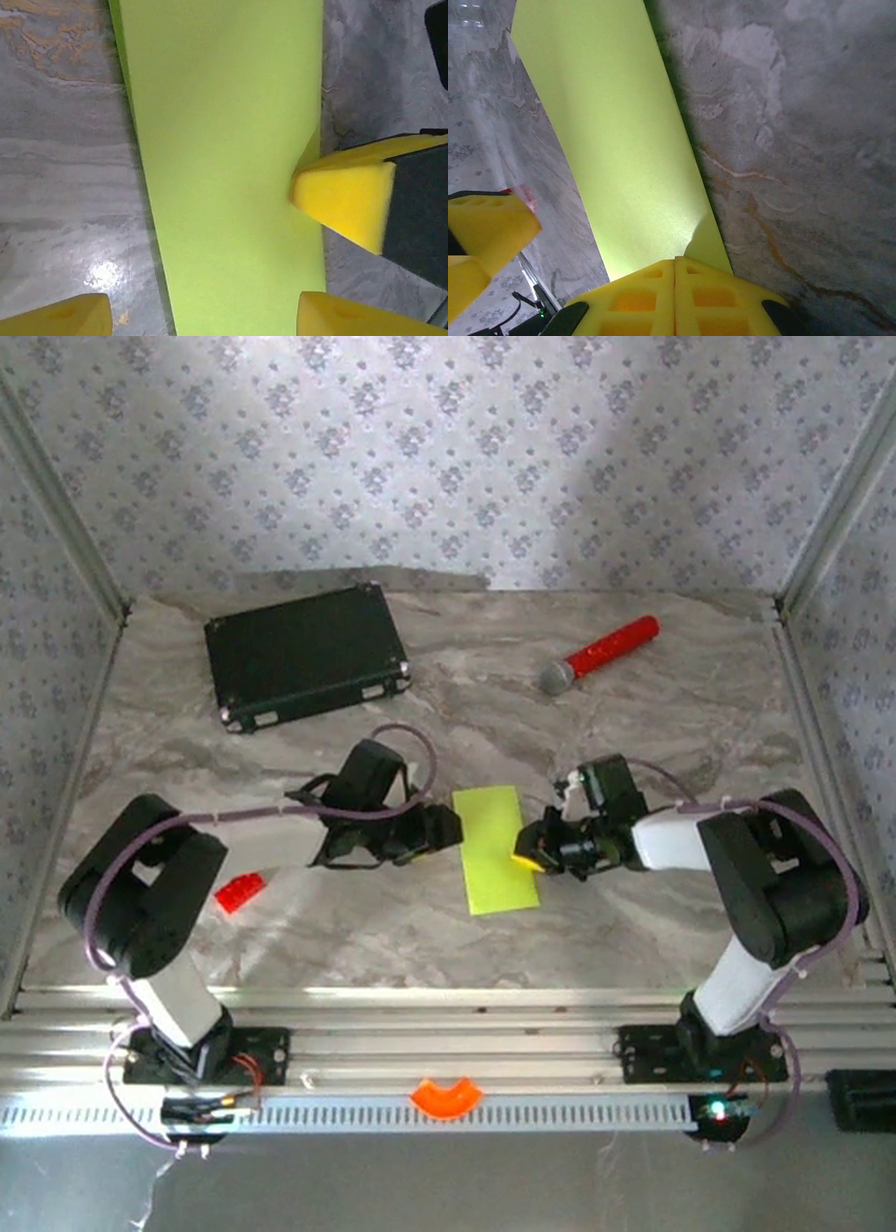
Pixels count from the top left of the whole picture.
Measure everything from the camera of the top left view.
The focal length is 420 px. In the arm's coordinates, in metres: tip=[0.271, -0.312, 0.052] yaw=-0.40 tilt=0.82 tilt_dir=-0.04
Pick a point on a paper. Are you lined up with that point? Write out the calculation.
Paper: at (224, 97)
Where the gripper would land if lowered vertically: (112, 266)
Gap right in the picture: about 0.043 m
Gap up in the picture: about 0.047 m
Picture right, in the arm's axes = (cos(yaw), sin(yaw)) = (cos(-0.40), sin(-0.40)) = (0.921, -0.389)
Picture up, in the arm's axes = (-sin(yaw), cos(yaw)) = (0.389, 0.921)
Move = gap right * picture right + gap up * picture up = 0.043 * (0.921, -0.389) + 0.047 * (0.389, 0.921) = (0.058, 0.027) m
New position = tip + move = (0.271, -0.312) + (0.058, 0.027) = (0.329, -0.285) m
Length of the move = sqrt(0.058^2 + 0.027^2) = 0.064 m
Lined up (within 0.02 m)? 0.064 >= 0.02, so no
